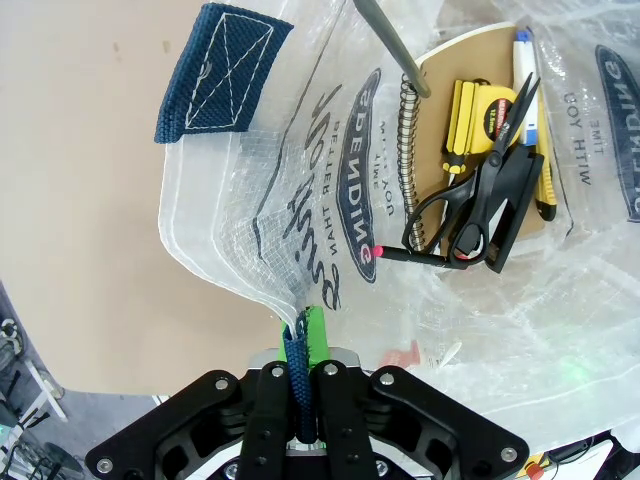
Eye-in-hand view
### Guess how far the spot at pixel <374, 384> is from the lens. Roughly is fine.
approximately 4 inches

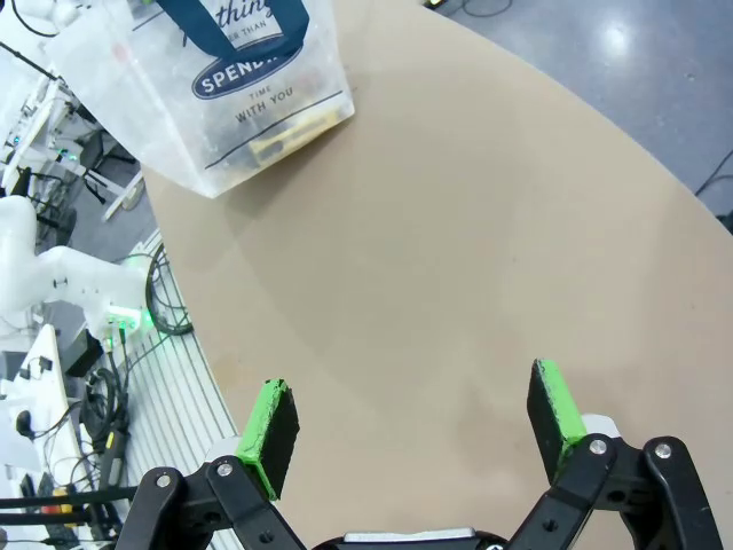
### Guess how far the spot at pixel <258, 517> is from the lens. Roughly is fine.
approximately 3 inches

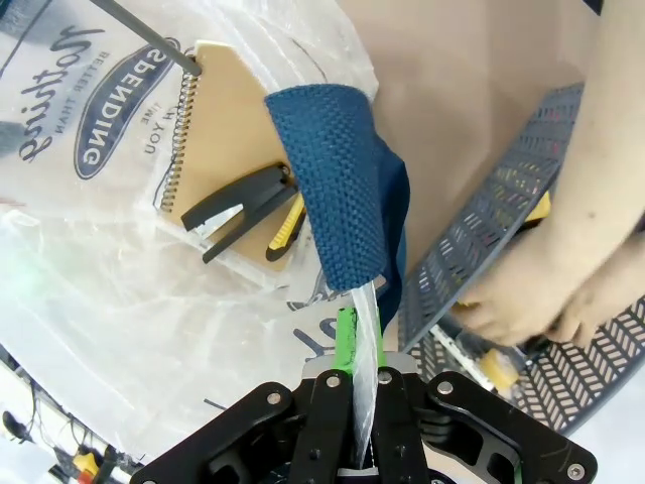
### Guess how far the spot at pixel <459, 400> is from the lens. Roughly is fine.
approximately 4 inches

